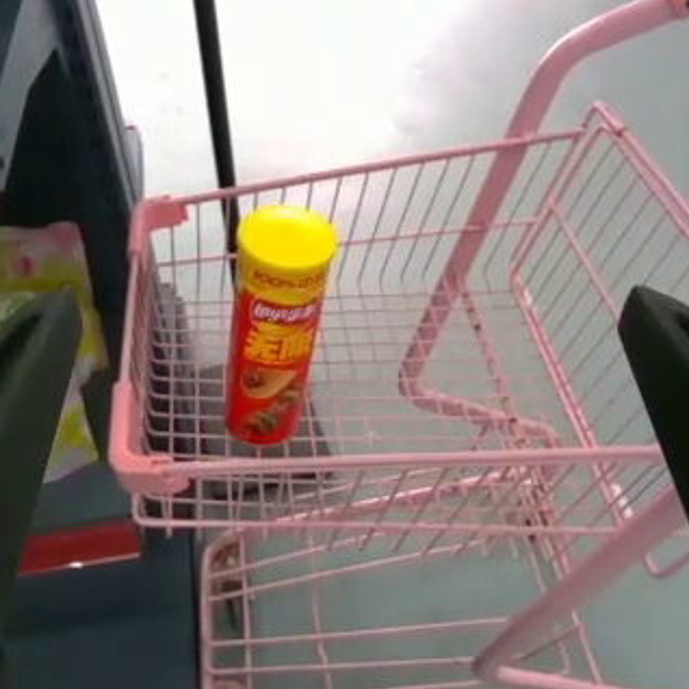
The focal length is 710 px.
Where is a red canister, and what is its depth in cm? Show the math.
Location: (278, 326)
Opposite edges: (235, 322), (320, 328)
Apparent span = √((320 − 235)² + (328 − 322)²) = 85 px
Real span ≈ 6.3 cm
Distance from the camera = focal length × real span / apparent span = 710 × 6.3 / 85 = 52.6 cm
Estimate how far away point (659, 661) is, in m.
1.050
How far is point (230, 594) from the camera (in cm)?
102.1
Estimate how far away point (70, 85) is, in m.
0.648
